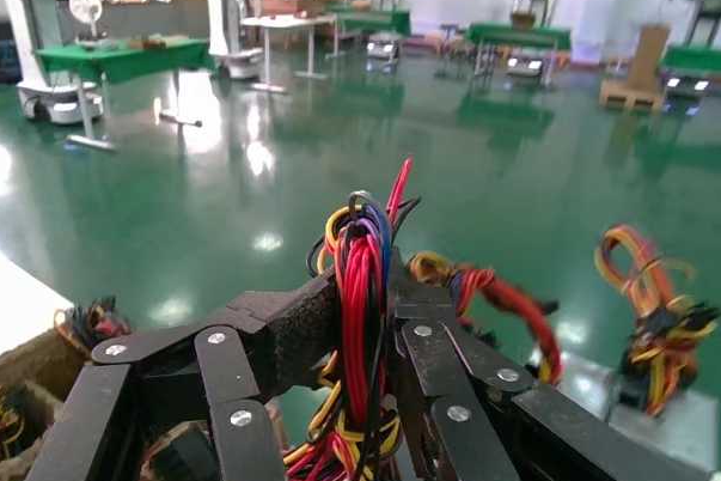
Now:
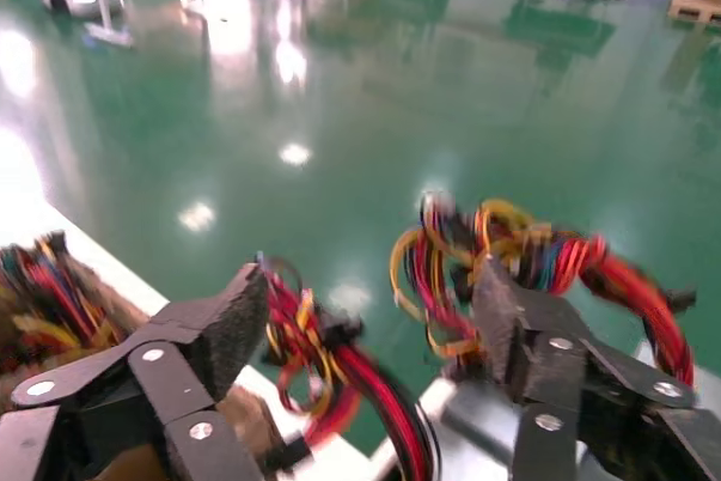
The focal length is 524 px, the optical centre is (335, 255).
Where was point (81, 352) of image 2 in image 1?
hidden
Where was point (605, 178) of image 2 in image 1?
[558, 246]
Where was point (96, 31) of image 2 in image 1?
[78, 138]
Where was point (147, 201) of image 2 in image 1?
[132, 292]
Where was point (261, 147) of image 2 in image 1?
[235, 236]
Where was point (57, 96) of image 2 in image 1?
[43, 199]
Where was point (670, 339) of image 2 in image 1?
[543, 331]
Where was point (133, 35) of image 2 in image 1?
[112, 140]
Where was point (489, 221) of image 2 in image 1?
[421, 265]
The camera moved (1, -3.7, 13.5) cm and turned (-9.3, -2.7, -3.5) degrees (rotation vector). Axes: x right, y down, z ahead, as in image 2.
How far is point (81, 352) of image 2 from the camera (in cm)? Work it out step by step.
Match in image 1: hidden, so can't triangulate
Estimated depth ≈ 35.5 cm
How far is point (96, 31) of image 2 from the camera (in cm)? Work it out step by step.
Match in image 1: (78, 138)
Lens distortion: small
Without the rotation = (78, 138) rotated by (9.3, 2.7, 3.5) degrees = (106, 33)
Shift in x = 106 - 96 = 10 px
Pixels from centre = 106 - 335 = -229 px
Depth = (focal length × move right - pixels from centre × move ahead) / shift = (524 × 1 - (-229) × 13.5) / 10 = (524 - (-3091.5)) / 10 = 3615.5 / 10 = 361.6 cm
